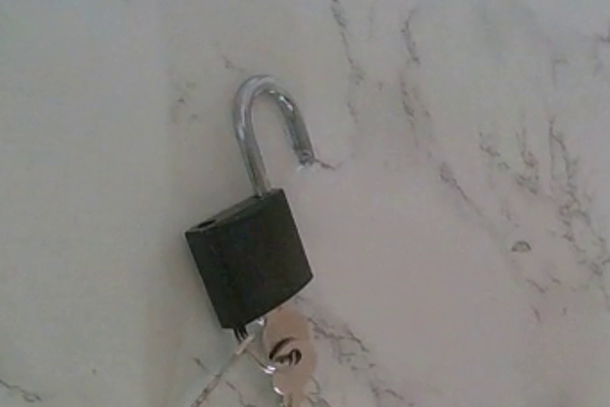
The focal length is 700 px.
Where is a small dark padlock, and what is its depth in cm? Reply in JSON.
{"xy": [250, 254], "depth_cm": 18.3}
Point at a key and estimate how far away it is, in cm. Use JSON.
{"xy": [245, 343], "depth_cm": 18.8}
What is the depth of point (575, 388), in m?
0.34
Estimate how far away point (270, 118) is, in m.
0.20
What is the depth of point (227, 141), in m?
0.19
